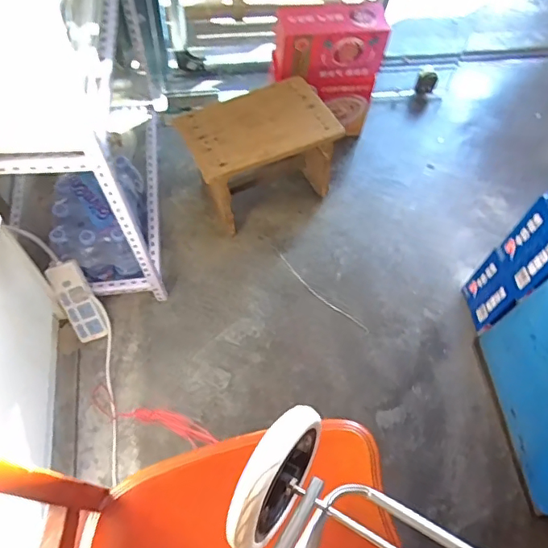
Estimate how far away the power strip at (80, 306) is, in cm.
116.3
